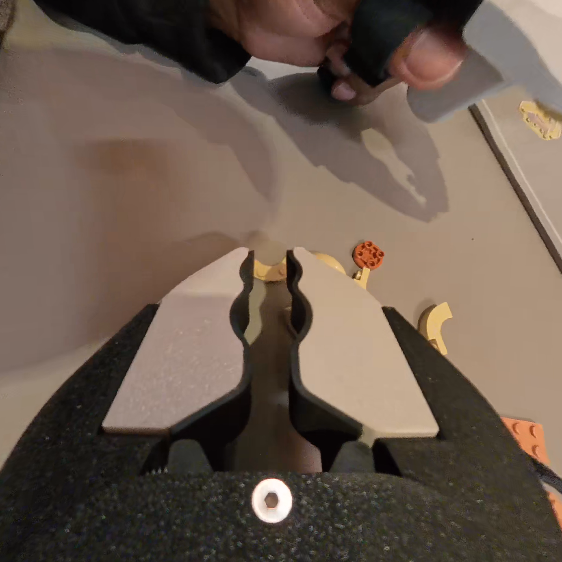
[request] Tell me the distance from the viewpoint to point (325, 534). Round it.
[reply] approximately 5 cm
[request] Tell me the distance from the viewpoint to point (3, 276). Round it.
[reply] approximately 15 cm
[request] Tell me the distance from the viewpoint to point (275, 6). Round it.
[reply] approximately 15 cm
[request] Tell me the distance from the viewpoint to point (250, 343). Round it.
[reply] approximately 15 cm
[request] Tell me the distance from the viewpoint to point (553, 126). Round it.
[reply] approximately 23 cm
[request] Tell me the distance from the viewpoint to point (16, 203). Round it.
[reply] approximately 16 cm
